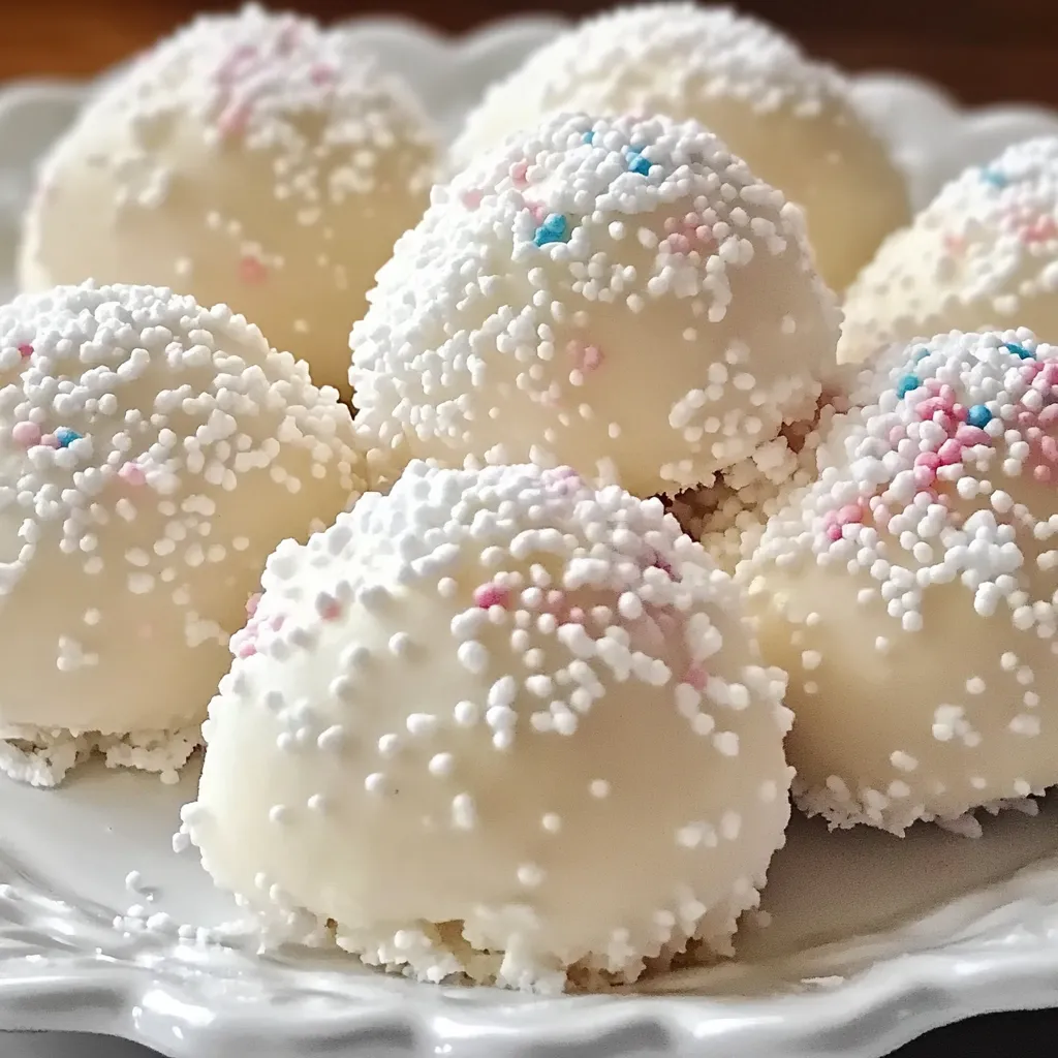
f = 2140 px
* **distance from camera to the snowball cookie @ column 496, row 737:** 15 centimeters.
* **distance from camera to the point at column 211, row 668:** 17 centimeters.
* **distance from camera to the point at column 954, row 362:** 17 centimeters.
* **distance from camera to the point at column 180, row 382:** 17 centimeters.
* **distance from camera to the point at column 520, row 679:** 15 centimeters.
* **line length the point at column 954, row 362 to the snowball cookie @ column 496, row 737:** 5 centimeters.
